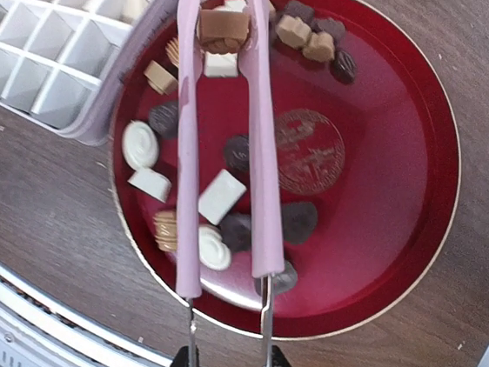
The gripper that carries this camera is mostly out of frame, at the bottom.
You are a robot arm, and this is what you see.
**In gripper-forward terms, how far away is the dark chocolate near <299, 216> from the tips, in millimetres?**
128

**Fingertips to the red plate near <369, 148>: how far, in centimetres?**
21.2

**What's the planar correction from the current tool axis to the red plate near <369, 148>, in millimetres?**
right: 123 / up: 35

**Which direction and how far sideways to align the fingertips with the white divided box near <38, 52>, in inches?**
left: 6.2

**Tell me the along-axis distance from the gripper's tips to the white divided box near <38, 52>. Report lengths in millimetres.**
162

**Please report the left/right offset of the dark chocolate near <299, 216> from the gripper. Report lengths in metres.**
right: 0.053

